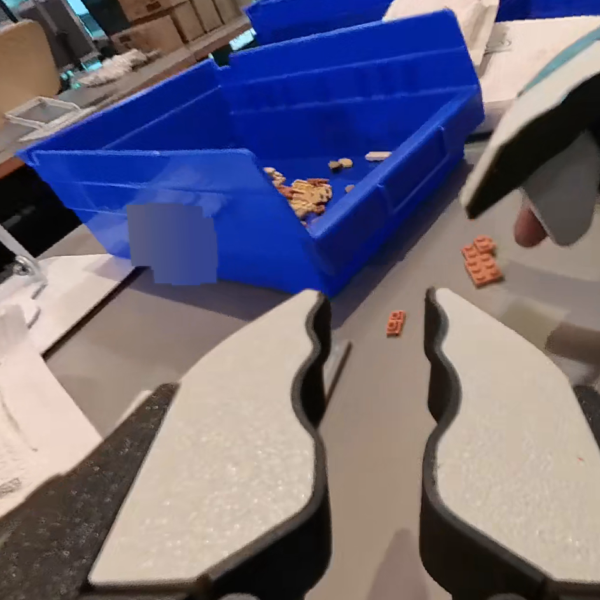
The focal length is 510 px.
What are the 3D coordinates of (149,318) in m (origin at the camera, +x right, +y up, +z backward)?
(-0.102, -0.015, -0.388)

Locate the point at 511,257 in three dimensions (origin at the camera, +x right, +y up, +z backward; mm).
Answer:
(124, 25, -281)

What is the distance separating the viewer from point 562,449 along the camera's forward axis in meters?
0.073

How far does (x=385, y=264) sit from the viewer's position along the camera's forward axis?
32.5cm

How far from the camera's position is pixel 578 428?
76 millimetres

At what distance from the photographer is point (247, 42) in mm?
2763

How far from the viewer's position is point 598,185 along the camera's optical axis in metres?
0.186

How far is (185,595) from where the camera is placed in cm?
6.2

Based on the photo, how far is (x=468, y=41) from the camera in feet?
1.394

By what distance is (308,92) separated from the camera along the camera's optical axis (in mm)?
482

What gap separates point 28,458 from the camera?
29.7 centimetres

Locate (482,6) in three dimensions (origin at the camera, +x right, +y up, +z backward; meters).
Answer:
(0.157, 0.245, -0.430)
